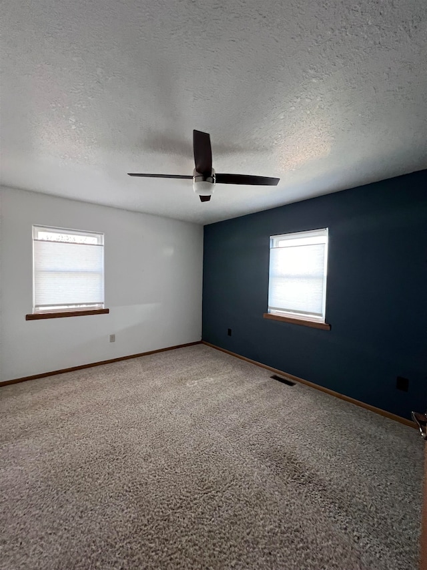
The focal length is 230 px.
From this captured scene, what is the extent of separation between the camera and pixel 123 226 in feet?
12.1

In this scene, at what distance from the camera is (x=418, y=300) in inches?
86.7

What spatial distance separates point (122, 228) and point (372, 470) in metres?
4.03

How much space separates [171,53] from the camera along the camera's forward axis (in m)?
1.06

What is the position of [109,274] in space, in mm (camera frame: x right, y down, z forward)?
(-1639, -158, 3590)

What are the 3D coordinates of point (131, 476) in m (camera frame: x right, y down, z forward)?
(-0.57, 1.33, 1.59)

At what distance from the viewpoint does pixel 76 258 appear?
3342 mm

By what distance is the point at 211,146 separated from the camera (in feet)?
5.98

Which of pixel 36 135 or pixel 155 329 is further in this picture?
pixel 155 329

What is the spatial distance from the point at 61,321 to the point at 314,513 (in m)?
3.41

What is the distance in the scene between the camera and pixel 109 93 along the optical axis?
4.30 feet

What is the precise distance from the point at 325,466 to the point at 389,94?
8.10ft

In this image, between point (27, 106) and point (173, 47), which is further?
point (27, 106)

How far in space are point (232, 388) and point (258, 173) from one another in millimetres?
2502

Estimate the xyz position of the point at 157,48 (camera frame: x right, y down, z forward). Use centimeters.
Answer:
(-26, -108, 104)

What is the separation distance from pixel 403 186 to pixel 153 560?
343 centimetres

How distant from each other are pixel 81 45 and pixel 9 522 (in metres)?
2.50

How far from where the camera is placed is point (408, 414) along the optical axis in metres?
2.23

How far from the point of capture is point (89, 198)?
10.3 ft

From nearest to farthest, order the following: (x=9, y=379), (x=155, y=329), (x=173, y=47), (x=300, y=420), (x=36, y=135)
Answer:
(x=173, y=47), (x=36, y=135), (x=300, y=420), (x=9, y=379), (x=155, y=329)

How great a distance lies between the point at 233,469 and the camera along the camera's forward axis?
167 cm

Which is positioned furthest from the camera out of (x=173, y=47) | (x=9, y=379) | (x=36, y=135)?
(x=9, y=379)

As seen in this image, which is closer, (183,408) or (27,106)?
(27,106)
